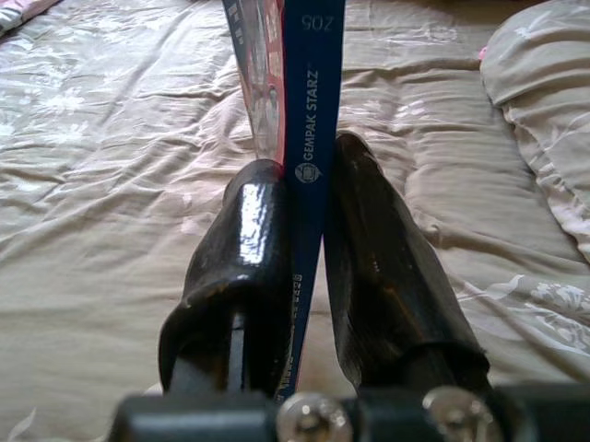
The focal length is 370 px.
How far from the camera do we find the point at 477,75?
589 mm

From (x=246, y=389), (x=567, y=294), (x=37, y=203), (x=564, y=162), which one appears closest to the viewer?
(x=246, y=389)

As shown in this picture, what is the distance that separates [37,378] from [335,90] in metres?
0.34

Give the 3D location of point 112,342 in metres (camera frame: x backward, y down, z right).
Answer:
(-0.305, 0.104, -0.151)

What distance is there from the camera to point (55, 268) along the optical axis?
0.36 meters

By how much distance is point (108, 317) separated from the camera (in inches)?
12.66

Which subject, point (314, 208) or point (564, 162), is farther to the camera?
point (564, 162)

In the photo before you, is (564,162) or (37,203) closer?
(564,162)

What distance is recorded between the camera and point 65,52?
742mm

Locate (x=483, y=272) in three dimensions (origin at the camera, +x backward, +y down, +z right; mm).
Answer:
(-328, 49, 173)

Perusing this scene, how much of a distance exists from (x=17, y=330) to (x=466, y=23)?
87.4 cm

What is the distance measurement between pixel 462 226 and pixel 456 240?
24mm

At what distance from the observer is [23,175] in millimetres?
470

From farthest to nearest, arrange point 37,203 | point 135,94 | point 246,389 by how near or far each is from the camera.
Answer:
1. point 135,94
2. point 37,203
3. point 246,389

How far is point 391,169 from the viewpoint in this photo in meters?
0.45

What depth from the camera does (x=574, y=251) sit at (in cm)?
33.0

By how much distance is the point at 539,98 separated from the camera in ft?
1.36

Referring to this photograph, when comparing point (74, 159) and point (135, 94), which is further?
point (135, 94)

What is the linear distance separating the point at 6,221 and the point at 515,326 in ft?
1.71

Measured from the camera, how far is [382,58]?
25.78 inches

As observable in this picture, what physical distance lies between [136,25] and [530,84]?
0.79 meters

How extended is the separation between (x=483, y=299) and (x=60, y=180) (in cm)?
49.5

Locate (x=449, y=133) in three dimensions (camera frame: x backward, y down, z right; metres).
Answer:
(-0.497, -0.116, 0.215)
